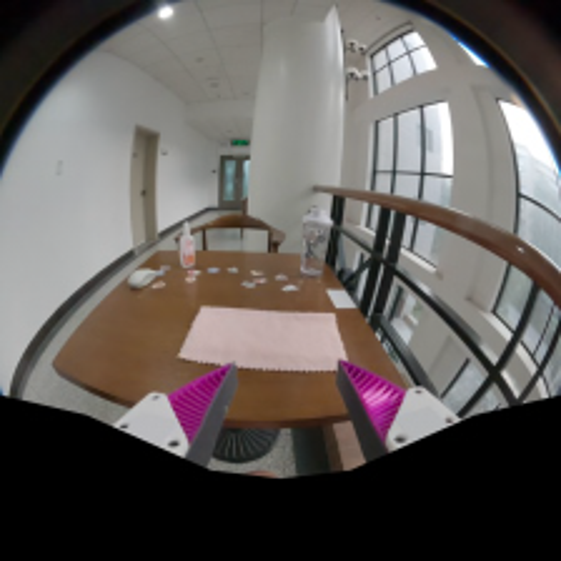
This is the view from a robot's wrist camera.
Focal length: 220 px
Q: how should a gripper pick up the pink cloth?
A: pinch it gently by an edge or corner and lift slowly so it doesn't bunch up or drag other things along.
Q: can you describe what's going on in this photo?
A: a gripper with two magenta ridged fingers is facing a brown wooden table in a bright, white-walled corridor. on the table there's a pale pink cloth, a couple of bottles and a scatter of small flat pieces. a railing and tall windows run along the right, and there's a door on the left.
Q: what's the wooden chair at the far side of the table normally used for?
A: it's for someone to sit on.
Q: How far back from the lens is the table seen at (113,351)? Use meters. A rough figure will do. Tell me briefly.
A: 0.31 m.
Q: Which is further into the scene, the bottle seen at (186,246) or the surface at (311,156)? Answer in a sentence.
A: The surface at (311,156) is further.
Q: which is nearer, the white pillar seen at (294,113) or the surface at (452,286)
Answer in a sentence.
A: That's the white pillar seen at (294,113).
